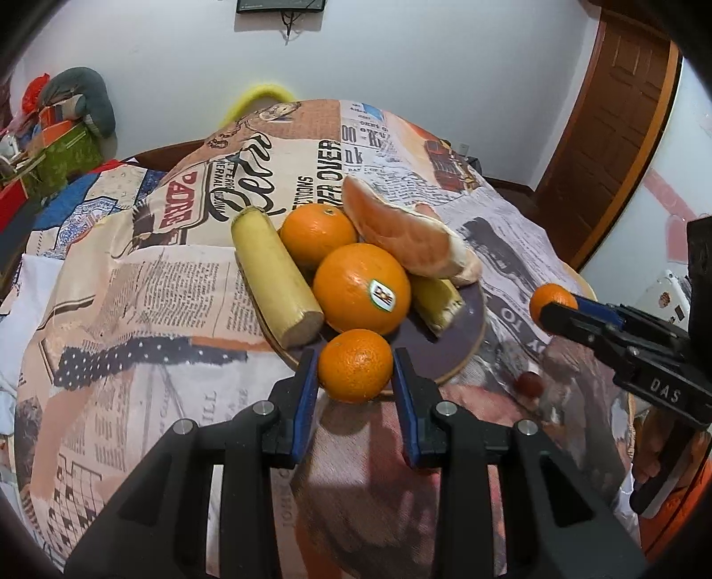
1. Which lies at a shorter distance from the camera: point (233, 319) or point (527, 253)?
Point (233, 319)
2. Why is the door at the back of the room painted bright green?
It's brown, not green.
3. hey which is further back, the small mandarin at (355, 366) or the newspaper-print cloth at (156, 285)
The newspaper-print cloth
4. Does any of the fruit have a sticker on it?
Yes, the big round fruit on the plate has a sticker.
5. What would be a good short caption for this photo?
Gripper holding fruit above a plate on a bed
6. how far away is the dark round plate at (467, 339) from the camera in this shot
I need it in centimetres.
Approximately 19.8 cm
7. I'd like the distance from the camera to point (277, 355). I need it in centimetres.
Approximately 17.4 cm
